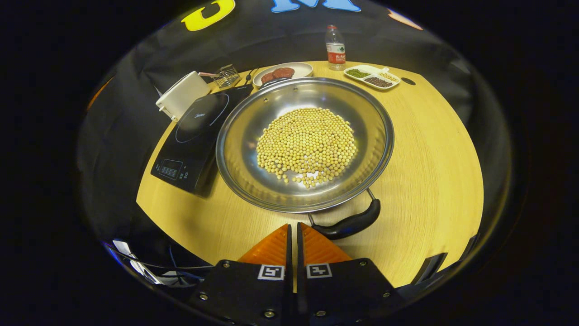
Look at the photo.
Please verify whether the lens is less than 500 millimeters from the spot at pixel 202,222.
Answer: Yes
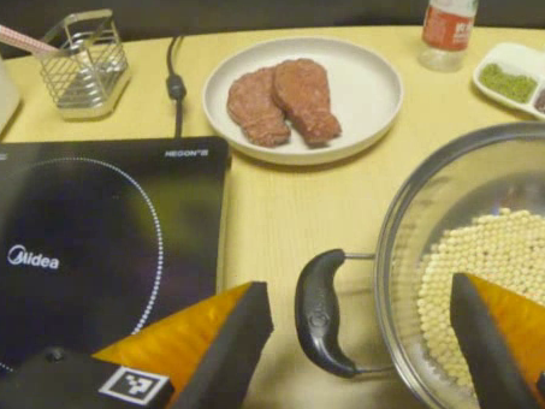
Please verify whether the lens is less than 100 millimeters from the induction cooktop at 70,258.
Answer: No
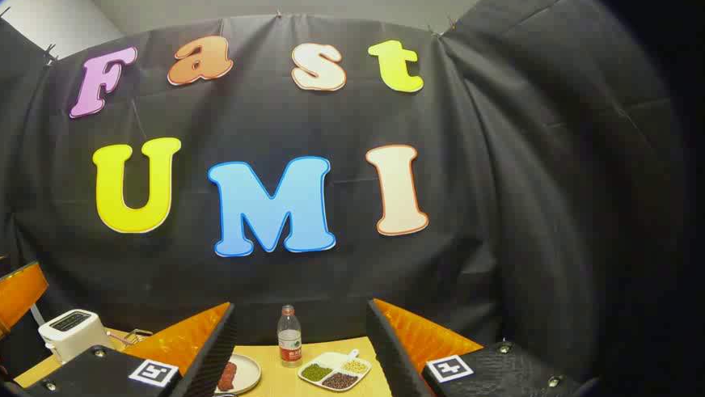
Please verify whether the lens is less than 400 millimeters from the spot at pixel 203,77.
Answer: No
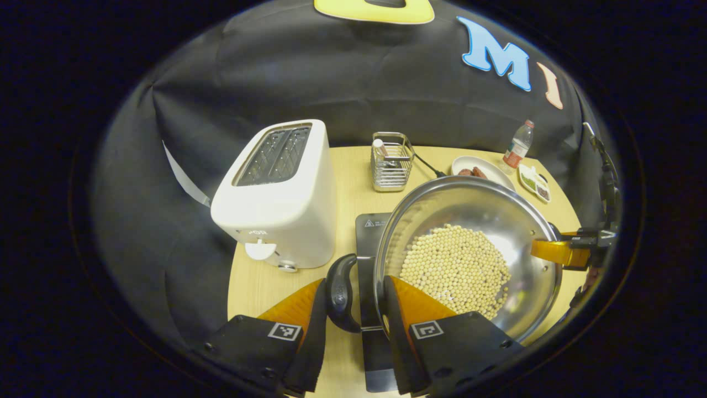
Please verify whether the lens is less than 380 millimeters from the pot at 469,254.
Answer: Yes
